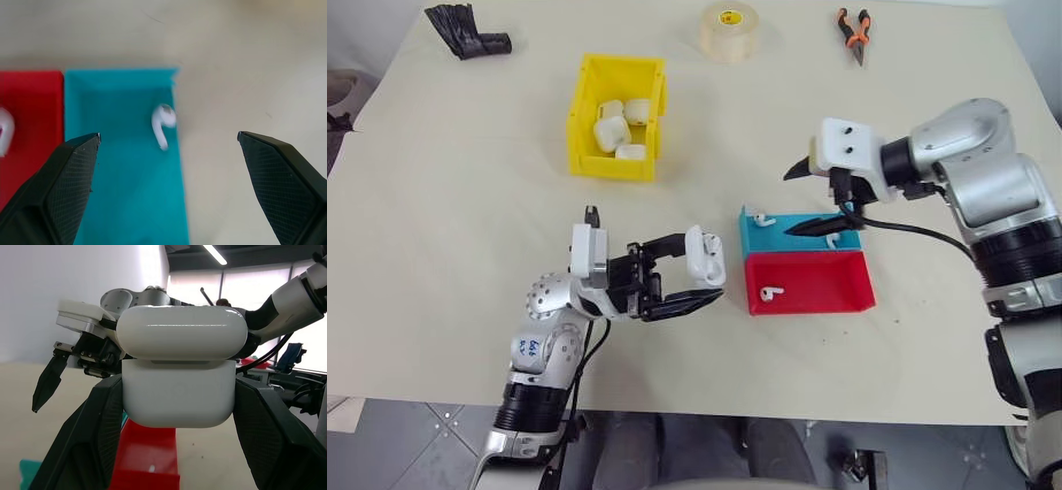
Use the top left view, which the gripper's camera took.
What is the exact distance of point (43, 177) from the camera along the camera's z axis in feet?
0.200

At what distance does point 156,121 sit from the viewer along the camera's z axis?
147mm

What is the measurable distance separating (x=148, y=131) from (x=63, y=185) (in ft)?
0.308

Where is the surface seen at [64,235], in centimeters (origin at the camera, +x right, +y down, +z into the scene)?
(-3.1, 3.7, 6.5)

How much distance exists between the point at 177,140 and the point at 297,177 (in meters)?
0.099

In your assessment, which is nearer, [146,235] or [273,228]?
[273,228]

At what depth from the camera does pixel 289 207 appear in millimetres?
66

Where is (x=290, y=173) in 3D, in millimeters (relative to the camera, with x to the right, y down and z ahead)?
(43, 17, 65)

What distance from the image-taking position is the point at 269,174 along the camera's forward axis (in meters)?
0.077

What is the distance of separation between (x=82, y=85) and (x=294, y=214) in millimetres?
142

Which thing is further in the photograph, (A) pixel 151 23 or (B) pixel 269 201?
(A) pixel 151 23

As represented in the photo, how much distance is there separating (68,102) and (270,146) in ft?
0.390

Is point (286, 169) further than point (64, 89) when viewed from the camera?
No

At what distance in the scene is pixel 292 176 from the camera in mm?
64

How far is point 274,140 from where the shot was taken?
81 mm

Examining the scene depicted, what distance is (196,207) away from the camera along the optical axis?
147 millimetres

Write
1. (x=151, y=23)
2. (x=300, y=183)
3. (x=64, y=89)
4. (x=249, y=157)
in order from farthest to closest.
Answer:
1. (x=151, y=23)
2. (x=64, y=89)
3. (x=249, y=157)
4. (x=300, y=183)

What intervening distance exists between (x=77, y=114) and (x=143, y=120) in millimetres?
48

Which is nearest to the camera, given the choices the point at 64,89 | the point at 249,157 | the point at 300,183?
the point at 300,183

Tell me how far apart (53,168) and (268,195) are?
78 mm

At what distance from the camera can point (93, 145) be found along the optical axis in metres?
0.093

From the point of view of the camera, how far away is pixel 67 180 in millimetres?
66

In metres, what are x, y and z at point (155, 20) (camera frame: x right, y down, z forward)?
(-0.004, -0.092, 0.181)
